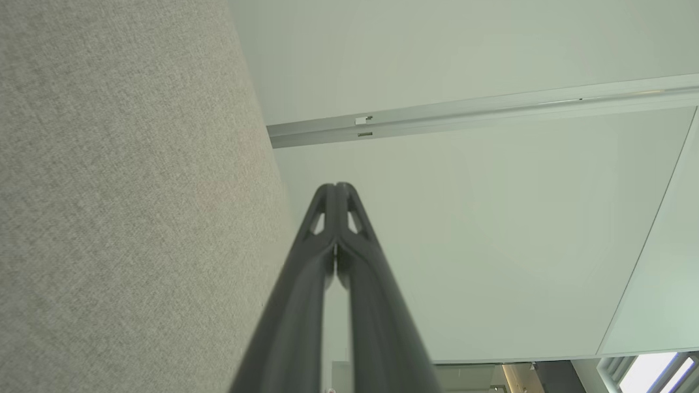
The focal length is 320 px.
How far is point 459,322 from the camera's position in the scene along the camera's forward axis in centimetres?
111.1

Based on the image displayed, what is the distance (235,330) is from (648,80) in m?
0.878

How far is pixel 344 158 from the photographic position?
31.49 inches

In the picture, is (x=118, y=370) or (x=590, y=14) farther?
(x=590, y=14)

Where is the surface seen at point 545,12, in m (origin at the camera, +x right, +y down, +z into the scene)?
(0.364, -0.340, 0.580)

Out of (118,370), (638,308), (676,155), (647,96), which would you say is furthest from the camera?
(638,308)

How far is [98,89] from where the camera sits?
15.3 cm

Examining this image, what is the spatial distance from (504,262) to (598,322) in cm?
45.6

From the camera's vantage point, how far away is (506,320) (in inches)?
43.31

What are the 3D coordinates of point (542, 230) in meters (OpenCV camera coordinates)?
(0.516, 0.090, 0.889)

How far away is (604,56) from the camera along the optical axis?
2.057 feet

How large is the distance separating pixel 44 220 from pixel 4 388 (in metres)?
0.067

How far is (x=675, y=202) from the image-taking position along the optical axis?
83.0cm

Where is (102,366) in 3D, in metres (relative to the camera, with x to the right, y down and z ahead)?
(-0.125, 0.087, 0.153)

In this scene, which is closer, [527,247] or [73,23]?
[73,23]

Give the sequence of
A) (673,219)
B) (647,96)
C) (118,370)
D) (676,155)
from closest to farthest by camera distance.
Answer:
(118,370) < (647,96) < (676,155) < (673,219)

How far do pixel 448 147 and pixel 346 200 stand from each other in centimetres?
71.5

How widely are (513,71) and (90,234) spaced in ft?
2.407

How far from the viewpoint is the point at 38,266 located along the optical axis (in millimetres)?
124

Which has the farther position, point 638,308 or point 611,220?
point 638,308

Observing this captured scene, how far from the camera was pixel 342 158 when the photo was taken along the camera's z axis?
2.625ft

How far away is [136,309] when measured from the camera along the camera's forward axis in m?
0.176

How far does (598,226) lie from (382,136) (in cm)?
63.5
